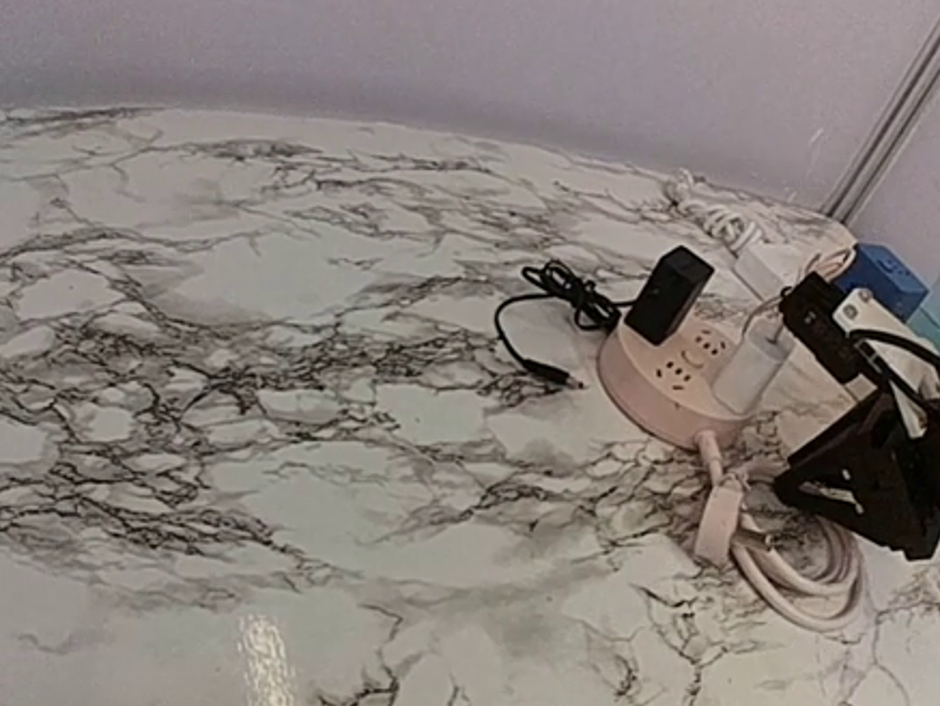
- camera-to-black adapter at (680,274) distance: 15.4 inches
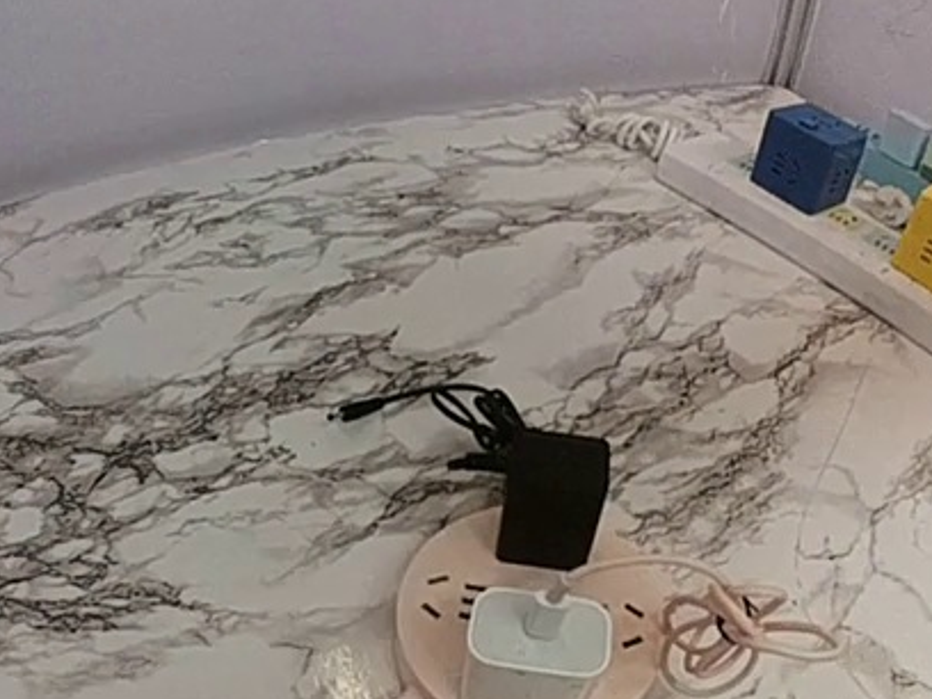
- camera-to-white charger distance: 8.6 inches
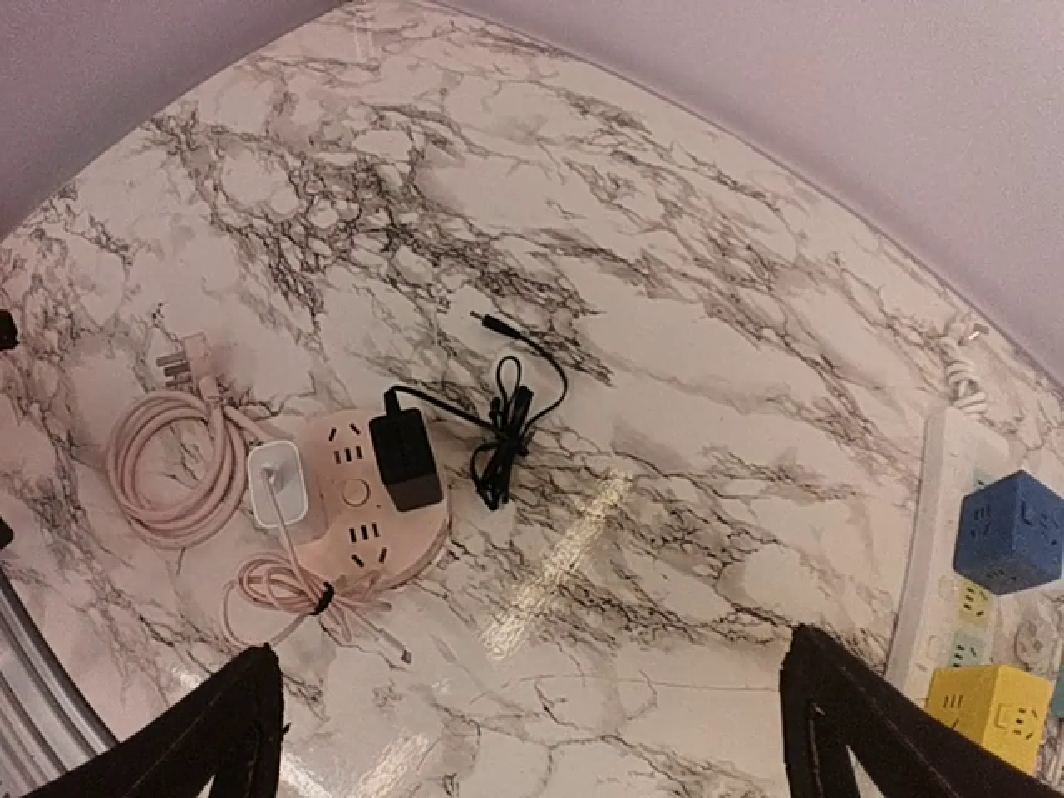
- camera-to-white plug at (275,461) distance: 10.2 inches
